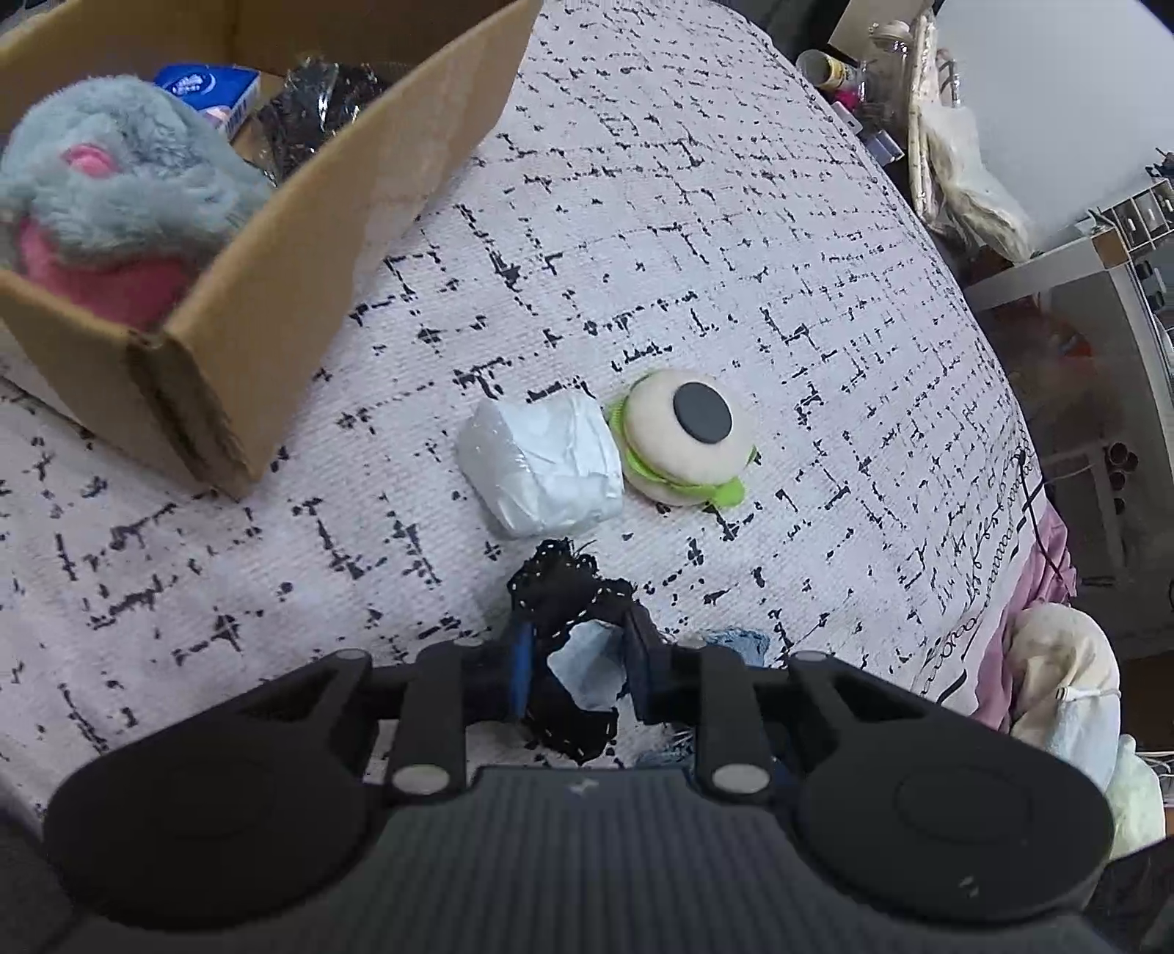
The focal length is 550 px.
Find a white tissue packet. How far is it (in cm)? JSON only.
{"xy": [544, 465], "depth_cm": 15.8}
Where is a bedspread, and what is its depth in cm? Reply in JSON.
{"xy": [662, 200], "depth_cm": 25.9}
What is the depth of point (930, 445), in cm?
31.9
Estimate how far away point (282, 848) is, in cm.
4.2
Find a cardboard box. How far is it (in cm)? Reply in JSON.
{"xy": [197, 398], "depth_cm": 8.0}
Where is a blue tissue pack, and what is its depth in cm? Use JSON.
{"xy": [221, 94], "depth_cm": 13.6}
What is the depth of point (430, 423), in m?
0.17
